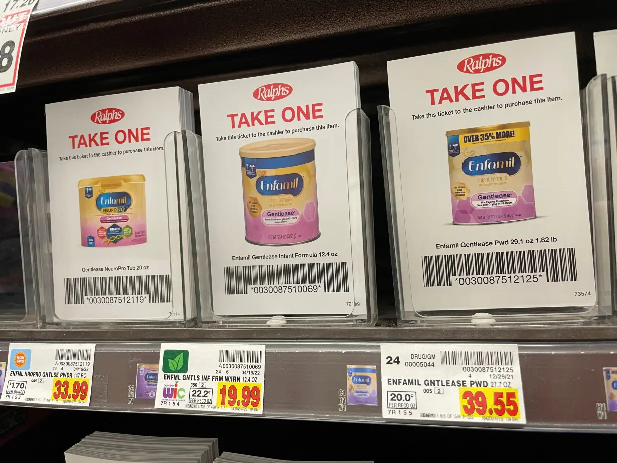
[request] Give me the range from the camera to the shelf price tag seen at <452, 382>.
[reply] 33.8 centimeters, roughly.
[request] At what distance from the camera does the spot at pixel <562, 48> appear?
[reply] The depth is 35.8 centimeters.
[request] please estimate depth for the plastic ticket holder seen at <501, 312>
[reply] About 36.3 centimeters from the camera.
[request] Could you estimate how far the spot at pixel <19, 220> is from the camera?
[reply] It's roughly 43.4 centimeters from the lens.
